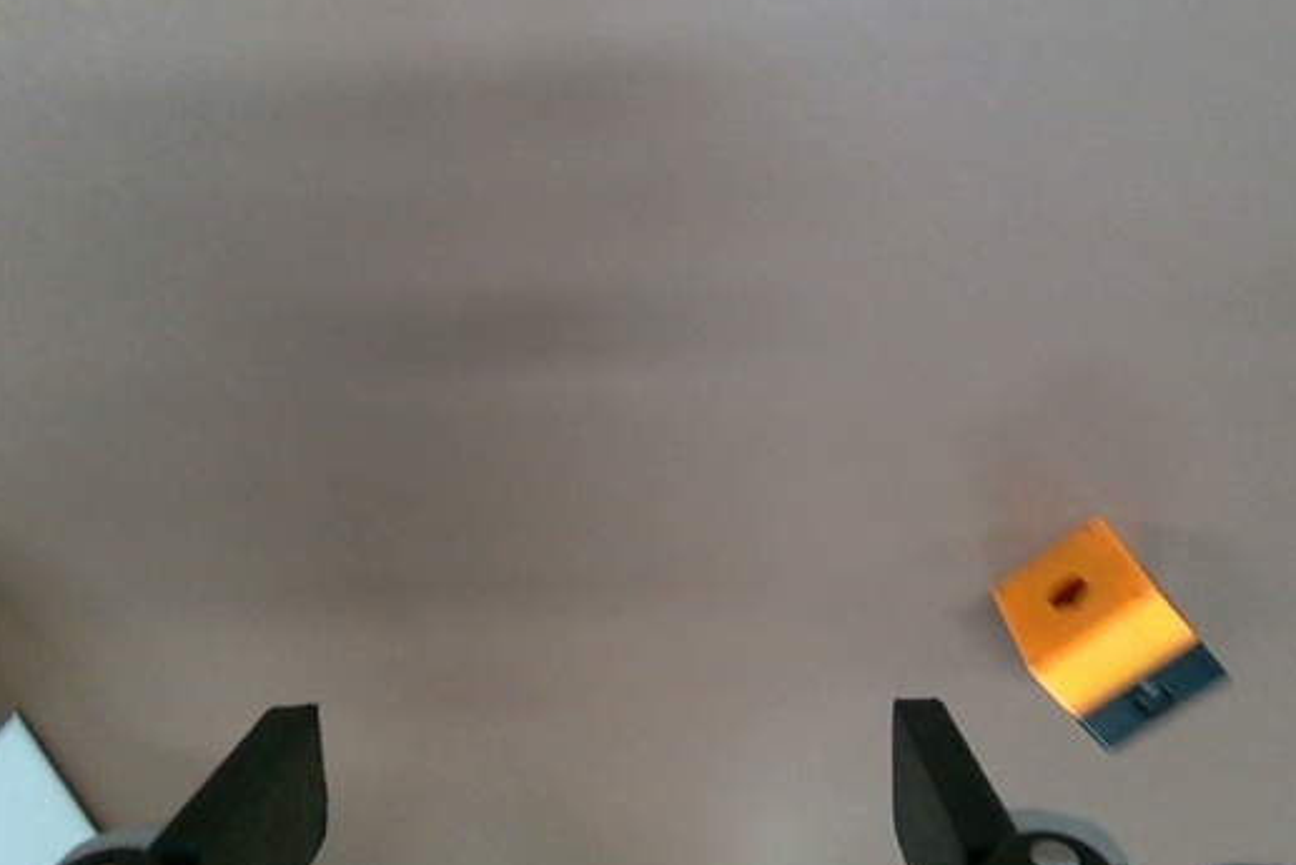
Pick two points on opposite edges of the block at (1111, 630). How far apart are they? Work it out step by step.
Actual size ~ 7.0 cm
Opposite edges: (1043, 683), (1160, 593)
Size in pixels = sqrt((1160 - 1043)**2 + (683 - 593)**2) = 148 px
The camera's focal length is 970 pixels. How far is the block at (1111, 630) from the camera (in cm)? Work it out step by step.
Depth = focal length * actual size / size in pixels = 970 * 7.0 / 148 = 45.9 cm
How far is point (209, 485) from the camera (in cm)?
53.2
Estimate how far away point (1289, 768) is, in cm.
57.2
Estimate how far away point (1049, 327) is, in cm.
48.3
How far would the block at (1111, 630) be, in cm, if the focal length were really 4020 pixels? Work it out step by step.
Depth = focal length * actual size / size in pixels = 4020 * 7.0 / 148 = 190.1 cm
